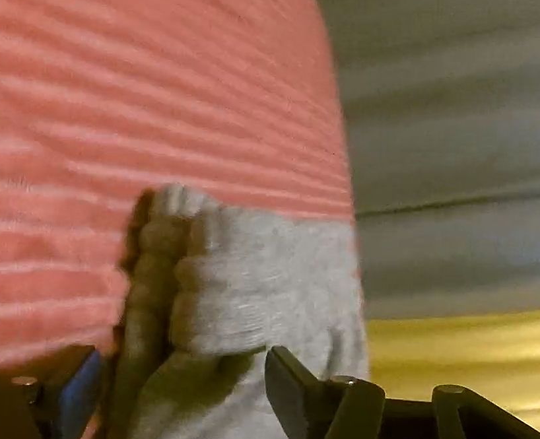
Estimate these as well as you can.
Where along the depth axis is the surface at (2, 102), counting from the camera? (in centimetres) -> 13.1 cm
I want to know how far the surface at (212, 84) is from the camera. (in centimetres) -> 25.9 cm
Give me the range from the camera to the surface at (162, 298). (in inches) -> 7.1 in
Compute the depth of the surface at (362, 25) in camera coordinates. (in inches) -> 47.0 in
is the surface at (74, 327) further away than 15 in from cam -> no
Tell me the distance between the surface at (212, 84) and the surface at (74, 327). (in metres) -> 0.155 m
